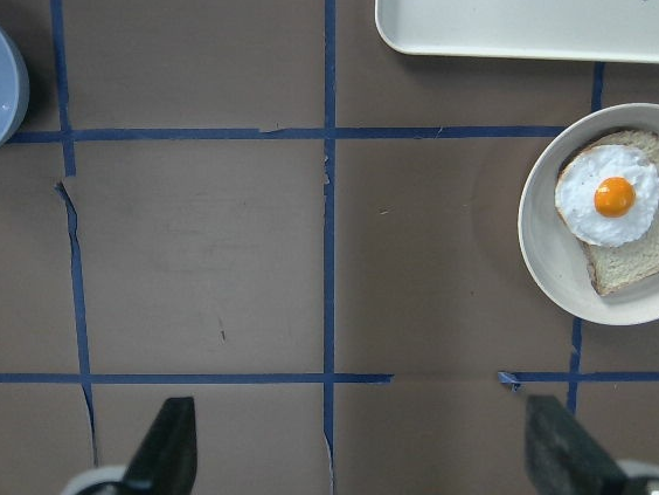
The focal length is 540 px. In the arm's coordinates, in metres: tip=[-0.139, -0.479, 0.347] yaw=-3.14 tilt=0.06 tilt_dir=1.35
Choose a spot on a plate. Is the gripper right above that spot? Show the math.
Plate: at (550, 249)
Going straight down, the gripper lands at: (332, 217)
Error right in the image ≈ 0.203 m
Error up in the image ≈ -0.030 m
Image right, in the arm's axes = (cos(yaw), sin(yaw)) = (cos(-3.14), sin(-3.14)) = (-1.000, -0.002)
Image up, in the arm's axes = (-sin(yaw), cos(yaw)) = (0.002, -1.000)
Move = error right × image right + error up × image up = 0.203 × (-1.000, -0.002) + (-0.030) × (0.002, -1.000) = (-0.203, 0.030) m
Goal = tip + move = (-0.139, -0.479) + (-0.203, 0.030) = (-0.342, -0.449) m
Length of the move = √((-0.203)² + 0.030²) = 0.205 m
Lined up (within 0.02 m)? 0.205 ≥ 0.02, so no
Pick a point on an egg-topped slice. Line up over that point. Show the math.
Egg-topped slice: at (608, 187)
Going straight down, the gripper lands at: (332, 217)
Error right in the image ≈ 0.239 m
Error up in the image ≈ 0.031 m
Image right, in the arm's axes = (cos(yaw), sin(yaw)) = (cos(-3.14), sin(-3.14)) = (-1.000, -0.002)
Image up, in the arm's axes = (-sin(yaw), cos(yaw)) = (0.002, -1.000)
Move = error right × image right + error up × image up = 0.239 × (-1.000, -0.002) + 0.031 × (0.002, -1.000) = (-0.239, -0.031) m
Goal = tip + move = (-0.139, -0.479) + (-0.239, -0.031) = (-0.378, -0.510) m
Length of the move = √((-0.239)² + (-0.031)²) = 0.241 m
Lined up before the move (within 0.02 m)? 0.241 ≥ 0.02, so no
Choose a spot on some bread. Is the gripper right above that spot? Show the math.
Bread: at (616, 267)
Going straight down, the gripper lands at: (332, 217)
Error right in the image ≈ 0.260 m
Error up in the image ≈ -0.044 m
Image right, in the arm's axes = (cos(yaw), sin(yaw)) = (cos(-3.14), sin(-3.14)) = (-1.000, -0.002)
Image up, in the arm's axes = (-sin(yaw), cos(yaw)) = (0.002, -1.000)
Move = error right × image right + error up × image up = 0.260 × (-1.000, -0.002) + (-0.044) × (0.002, -1.000) = (-0.260, 0.043) m
Goal = tip + move = (-0.139, -0.479) + (-0.260, 0.043) = (-0.399, -0.436) m
Length of the move = √((-0.260)² + 0.043²) = 0.264 m
Lined up (within 0.02 m)? 0.264 ≥ 0.02, so no
